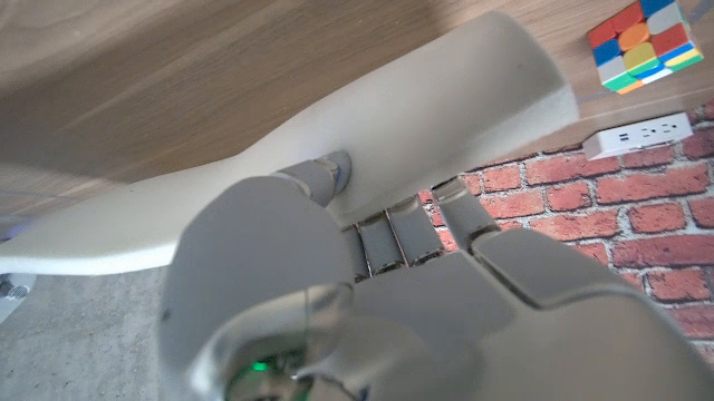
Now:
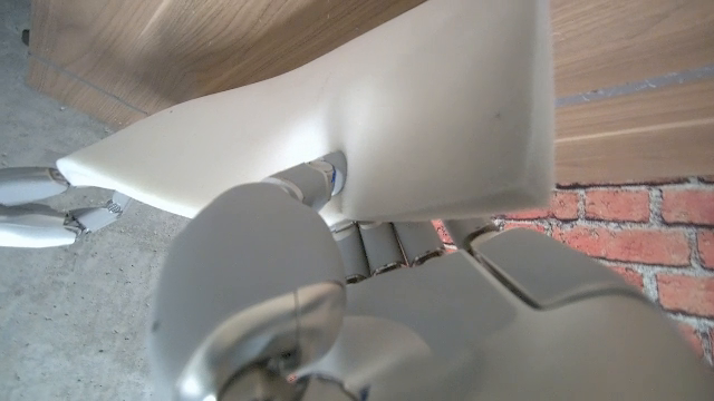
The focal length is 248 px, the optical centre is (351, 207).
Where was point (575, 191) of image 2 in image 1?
[476, 172]
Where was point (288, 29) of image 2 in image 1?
[244, 118]
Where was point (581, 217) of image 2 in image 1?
[483, 191]
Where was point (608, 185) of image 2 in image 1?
[495, 164]
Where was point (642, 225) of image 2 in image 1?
[518, 190]
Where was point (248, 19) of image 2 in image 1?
[199, 116]
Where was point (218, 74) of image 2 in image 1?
[154, 153]
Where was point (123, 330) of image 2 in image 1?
out of view
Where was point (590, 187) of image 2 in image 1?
[485, 168]
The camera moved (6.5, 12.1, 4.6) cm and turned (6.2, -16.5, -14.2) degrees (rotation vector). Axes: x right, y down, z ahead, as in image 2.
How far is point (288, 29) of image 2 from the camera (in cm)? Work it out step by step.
Same point in image 1: (244, 118)
Lens distortion: small, but non-square pixels can throw off triangulation
Estimated depth ≈ 32.3 cm
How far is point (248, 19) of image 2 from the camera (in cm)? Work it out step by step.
Same point in image 1: (199, 116)
Lens distortion: small, but non-square pixels can throw off triangulation
Estimated depth ≈ 32.1 cm
